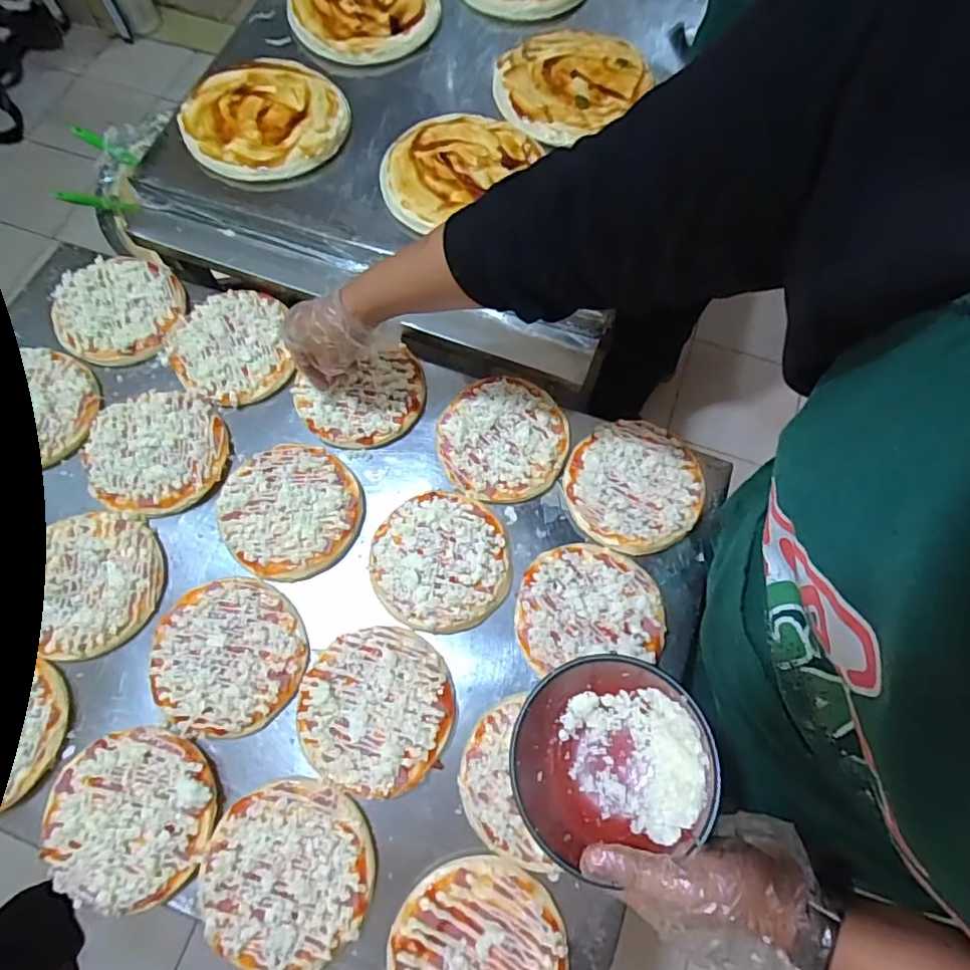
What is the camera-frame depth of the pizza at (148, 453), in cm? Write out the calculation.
Edges: (82, 453), (231, 453)
True size across the view: about 16.7 cm
Size in the image = 231 - 82 = 149 px
Focal length: about 560 px
Depth = focal length * true size / size in the image = 560 * 16.7 / 149 = 62.8 cm
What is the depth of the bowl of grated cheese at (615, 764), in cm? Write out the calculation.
Edges: (580, 658), (580, 875)
True size across the view: about 16.2 cm
Size in the image = 875 - 658 = 217 px
Depth = focal length * true size / size in the image = 560 * 16.2 / 217 = 41.8 cm
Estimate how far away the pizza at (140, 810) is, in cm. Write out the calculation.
Edges: (131, 728), (131, 914)
True size across the view: about 16.9 cm
Size in the image = 914 - 728 = 186 px
Depth = focal length * true size / size in the image = 560 * 16.9 / 186 = 50.9 cm
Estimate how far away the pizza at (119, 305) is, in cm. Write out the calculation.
Edges: (50, 312), (187, 312)
True size across the view: about 17.0 cm
Size in the image = 187 - 50 = 137 px
Depth = focal length * true size / size in the image = 560 * 17.0 / 137 = 69.5 cm
